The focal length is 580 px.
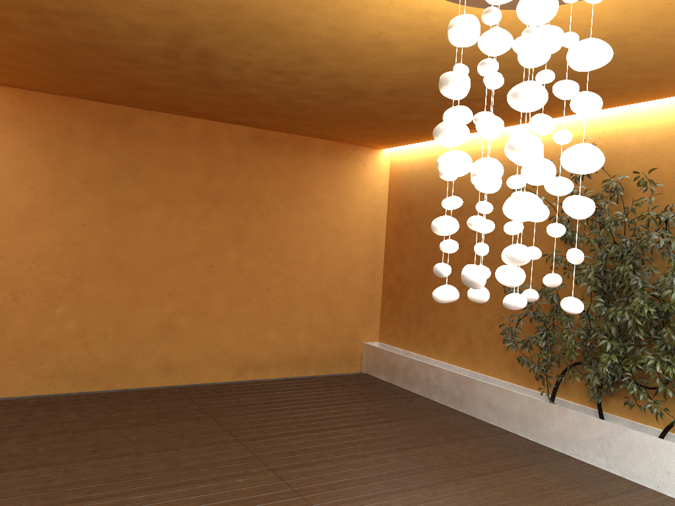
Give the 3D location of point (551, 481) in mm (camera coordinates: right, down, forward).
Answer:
(1612, 1727, 4407)

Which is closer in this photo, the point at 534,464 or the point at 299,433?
the point at 534,464

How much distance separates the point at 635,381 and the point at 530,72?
2.47 m

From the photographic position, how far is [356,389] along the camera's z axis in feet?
22.4

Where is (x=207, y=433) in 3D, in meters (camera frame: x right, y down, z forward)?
(-1.11, 1.55, 4.99)

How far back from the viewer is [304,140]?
7.23 m

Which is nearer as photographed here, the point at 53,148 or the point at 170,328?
the point at 53,148

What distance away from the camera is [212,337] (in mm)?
6744

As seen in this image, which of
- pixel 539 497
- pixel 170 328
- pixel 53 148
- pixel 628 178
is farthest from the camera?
pixel 170 328

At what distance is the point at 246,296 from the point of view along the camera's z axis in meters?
6.93

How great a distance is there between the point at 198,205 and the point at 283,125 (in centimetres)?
132

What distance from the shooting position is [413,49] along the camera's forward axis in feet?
12.5

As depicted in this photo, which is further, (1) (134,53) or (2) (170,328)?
(2) (170,328)

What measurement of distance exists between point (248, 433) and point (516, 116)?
3.78 m

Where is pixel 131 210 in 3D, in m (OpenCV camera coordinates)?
(-2.19, -0.45, 6.22)

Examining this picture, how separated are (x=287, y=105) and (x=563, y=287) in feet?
9.94

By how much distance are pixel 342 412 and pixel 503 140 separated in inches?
129

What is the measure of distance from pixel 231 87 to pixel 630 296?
369 centimetres

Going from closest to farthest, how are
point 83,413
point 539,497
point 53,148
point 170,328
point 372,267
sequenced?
point 539,497, point 83,413, point 53,148, point 170,328, point 372,267

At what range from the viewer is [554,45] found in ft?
8.47

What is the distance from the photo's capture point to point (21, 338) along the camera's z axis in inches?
226

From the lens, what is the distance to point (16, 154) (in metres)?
5.65

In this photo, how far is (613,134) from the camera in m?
5.08
